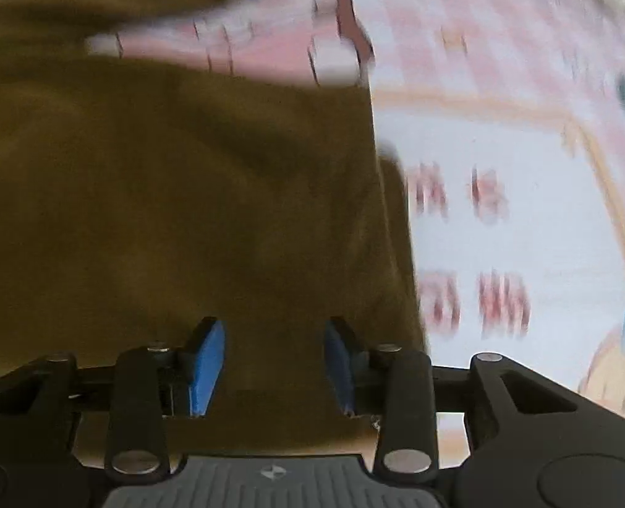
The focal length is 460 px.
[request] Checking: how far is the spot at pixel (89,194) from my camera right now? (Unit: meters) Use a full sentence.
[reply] The spot at pixel (89,194) appears at a camera distance of 0.175 meters.
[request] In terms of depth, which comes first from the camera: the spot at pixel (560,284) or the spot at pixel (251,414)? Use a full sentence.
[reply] Between the spot at pixel (560,284) and the spot at pixel (251,414), the one more in the foreground is the spot at pixel (251,414).
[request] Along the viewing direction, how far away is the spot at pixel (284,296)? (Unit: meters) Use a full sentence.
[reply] Measured from the camera, the spot at pixel (284,296) is 0.165 meters away.
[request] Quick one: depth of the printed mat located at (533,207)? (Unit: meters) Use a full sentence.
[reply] The distance from the camera to the printed mat located at (533,207) is 0.241 meters.
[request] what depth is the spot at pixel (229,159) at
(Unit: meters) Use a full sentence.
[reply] The camera is separated from the spot at pixel (229,159) by 0.188 meters.
